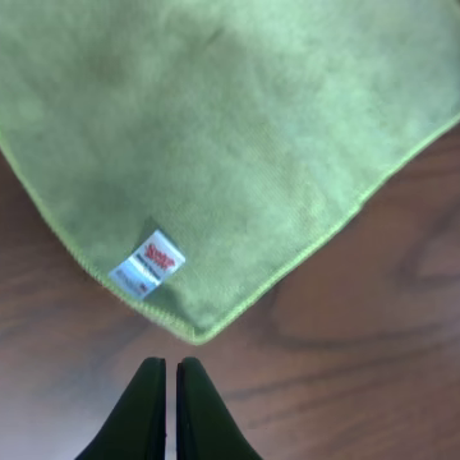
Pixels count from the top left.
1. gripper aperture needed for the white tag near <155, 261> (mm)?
20 millimetres
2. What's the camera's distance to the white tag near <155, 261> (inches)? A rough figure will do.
8 inches
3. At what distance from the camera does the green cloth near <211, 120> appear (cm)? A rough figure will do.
23 centimetres
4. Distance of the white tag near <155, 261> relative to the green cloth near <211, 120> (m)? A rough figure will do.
0.08 metres
